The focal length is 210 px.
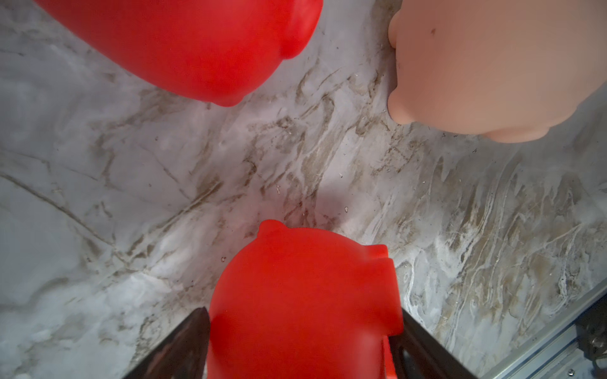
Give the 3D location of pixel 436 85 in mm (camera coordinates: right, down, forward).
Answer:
(76, -58, 118)

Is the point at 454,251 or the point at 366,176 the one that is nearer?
the point at 366,176

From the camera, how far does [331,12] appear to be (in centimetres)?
15.0

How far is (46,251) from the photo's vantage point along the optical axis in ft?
0.435

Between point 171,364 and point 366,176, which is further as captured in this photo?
point 366,176

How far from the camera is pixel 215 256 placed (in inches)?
6.20

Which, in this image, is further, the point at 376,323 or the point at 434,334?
the point at 434,334

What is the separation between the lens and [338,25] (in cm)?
15.2

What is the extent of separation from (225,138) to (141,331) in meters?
0.143

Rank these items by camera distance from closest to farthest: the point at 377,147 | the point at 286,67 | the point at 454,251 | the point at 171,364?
the point at 171,364 → the point at 286,67 → the point at 377,147 → the point at 454,251

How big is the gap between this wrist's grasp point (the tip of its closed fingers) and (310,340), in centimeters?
2.1

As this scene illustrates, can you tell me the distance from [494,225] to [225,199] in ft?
0.864

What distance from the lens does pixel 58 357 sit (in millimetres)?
144

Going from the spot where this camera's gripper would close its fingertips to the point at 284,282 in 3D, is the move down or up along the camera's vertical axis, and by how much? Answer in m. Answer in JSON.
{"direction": "up", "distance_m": 0.018}

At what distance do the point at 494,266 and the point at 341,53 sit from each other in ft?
0.835

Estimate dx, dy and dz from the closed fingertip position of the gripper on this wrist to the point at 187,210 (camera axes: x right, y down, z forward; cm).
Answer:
(-7.8, -4.2, 5.3)

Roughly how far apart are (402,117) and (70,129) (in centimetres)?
21.9

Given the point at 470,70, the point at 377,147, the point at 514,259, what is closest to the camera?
the point at 470,70

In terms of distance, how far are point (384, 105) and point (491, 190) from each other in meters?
0.142

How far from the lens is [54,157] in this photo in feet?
0.414

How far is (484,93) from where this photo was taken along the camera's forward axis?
105 millimetres

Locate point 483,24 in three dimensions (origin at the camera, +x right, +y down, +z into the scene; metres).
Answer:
(0.080, -0.071, 0.093)

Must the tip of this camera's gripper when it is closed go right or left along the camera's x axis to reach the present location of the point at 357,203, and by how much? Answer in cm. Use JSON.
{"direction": "right", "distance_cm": 4.7}

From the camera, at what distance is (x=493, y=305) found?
23.7 cm

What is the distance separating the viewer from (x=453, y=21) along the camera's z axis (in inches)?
3.96

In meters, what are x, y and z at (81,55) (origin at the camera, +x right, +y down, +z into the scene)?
(-0.125, -0.076, 0.122)

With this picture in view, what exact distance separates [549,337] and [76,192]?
1.668 feet
